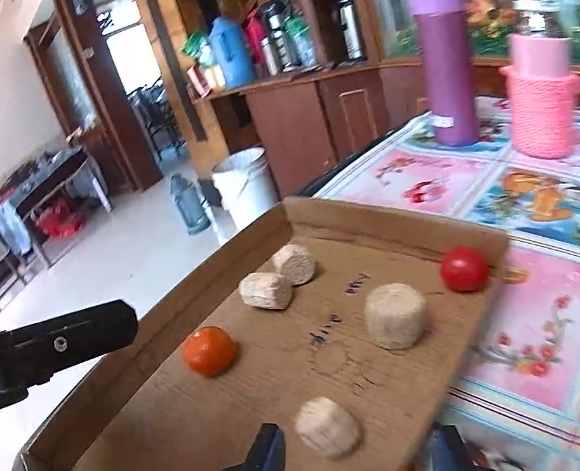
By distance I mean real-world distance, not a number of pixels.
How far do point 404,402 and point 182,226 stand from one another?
2.469 meters

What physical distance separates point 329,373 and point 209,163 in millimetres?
2285

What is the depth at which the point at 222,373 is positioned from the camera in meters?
0.244

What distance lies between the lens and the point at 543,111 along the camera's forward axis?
0.348 meters

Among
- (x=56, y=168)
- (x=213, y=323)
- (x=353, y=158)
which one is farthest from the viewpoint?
(x=56, y=168)

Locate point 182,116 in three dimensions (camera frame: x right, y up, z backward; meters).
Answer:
(-0.676, 0.758, -2.290)

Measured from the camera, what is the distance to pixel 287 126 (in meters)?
1.672

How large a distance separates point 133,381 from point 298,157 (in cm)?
155.7

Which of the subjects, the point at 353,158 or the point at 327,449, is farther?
the point at 353,158

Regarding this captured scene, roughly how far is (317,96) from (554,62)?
1.217 metres

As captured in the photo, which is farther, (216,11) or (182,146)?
(182,146)

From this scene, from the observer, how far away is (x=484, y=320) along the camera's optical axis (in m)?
0.216

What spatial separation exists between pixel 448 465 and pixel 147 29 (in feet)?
8.374

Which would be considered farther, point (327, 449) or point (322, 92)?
point (322, 92)

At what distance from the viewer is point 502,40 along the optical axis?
1065 mm

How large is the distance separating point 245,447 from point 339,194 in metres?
0.286

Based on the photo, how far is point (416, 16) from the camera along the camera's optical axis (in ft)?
1.310

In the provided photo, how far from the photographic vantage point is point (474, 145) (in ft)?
1.485

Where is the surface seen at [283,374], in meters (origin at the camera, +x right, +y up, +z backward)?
(-0.005, -0.084, -0.226)

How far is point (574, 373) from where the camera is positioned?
0.162m

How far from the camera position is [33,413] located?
1511mm

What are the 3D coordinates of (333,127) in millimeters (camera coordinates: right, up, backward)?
(160, 442, -1543)

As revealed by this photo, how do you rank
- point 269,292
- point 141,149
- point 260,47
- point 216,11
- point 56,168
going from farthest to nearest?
point 141,149
point 56,168
point 216,11
point 260,47
point 269,292
